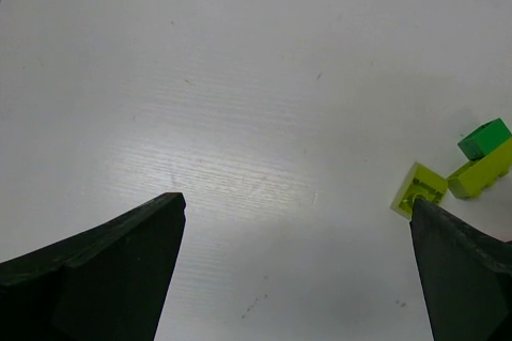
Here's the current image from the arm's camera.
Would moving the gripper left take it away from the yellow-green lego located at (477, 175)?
yep

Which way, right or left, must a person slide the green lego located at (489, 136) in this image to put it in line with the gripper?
left

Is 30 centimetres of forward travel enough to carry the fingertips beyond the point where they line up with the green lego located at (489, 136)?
yep

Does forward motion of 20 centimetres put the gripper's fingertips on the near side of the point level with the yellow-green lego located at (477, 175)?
nope

